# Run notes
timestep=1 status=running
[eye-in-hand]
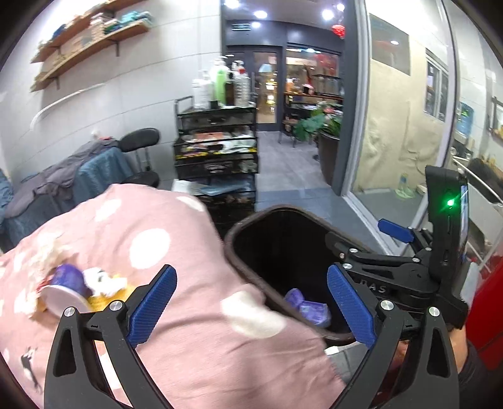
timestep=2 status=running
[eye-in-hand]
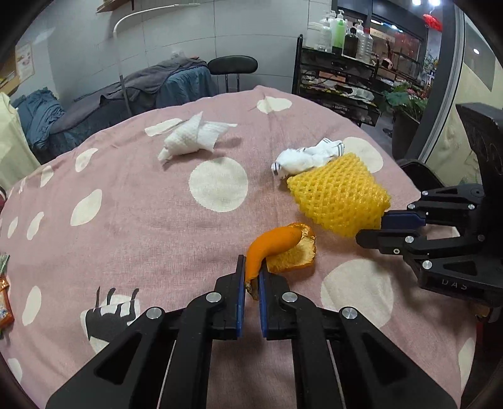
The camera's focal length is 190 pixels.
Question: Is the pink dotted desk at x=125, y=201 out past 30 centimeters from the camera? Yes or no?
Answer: No.

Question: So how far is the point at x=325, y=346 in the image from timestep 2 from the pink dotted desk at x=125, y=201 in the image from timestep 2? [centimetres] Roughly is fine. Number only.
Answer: 23

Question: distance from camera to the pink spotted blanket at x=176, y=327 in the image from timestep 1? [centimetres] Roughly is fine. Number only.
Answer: 16

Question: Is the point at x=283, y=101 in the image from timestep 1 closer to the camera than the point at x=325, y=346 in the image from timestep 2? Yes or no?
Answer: No.

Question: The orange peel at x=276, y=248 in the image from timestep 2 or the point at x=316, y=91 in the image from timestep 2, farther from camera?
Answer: point at x=316, y=91 in the image from timestep 2

